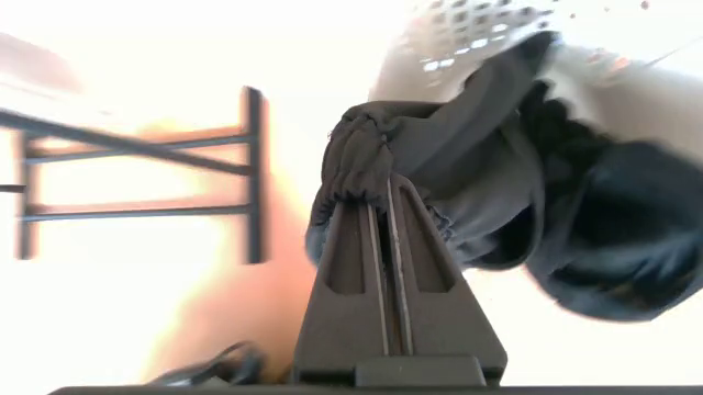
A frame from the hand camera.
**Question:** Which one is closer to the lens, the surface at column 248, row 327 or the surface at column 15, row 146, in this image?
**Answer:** The surface at column 248, row 327.

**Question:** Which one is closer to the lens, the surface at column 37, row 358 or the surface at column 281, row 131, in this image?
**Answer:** The surface at column 281, row 131.

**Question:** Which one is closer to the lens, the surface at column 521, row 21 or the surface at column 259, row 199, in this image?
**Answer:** The surface at column 521, row 21.

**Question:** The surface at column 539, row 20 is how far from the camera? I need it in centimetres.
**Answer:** 56.3 centimetres.

